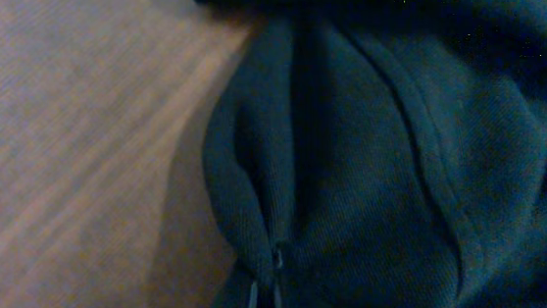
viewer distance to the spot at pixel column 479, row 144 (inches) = 4.4
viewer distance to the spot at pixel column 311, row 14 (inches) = 4.8
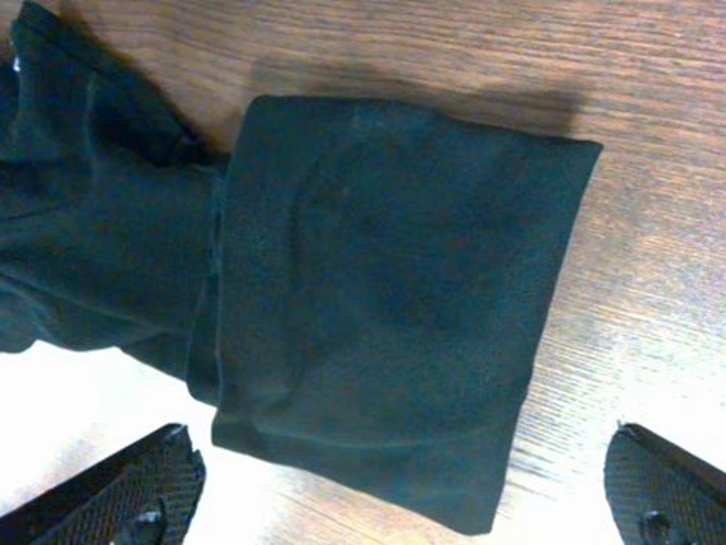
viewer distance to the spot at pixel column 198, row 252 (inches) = 10.9
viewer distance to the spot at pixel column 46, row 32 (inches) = 12.0
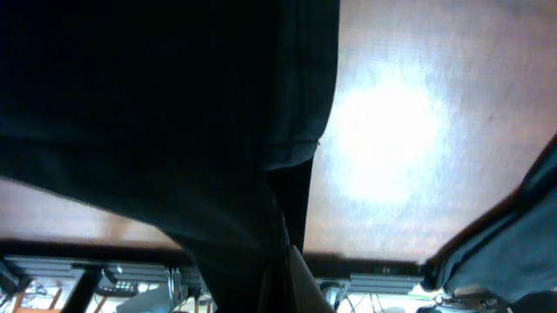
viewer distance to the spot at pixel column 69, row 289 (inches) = 16.2
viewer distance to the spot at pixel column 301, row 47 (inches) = 7.0
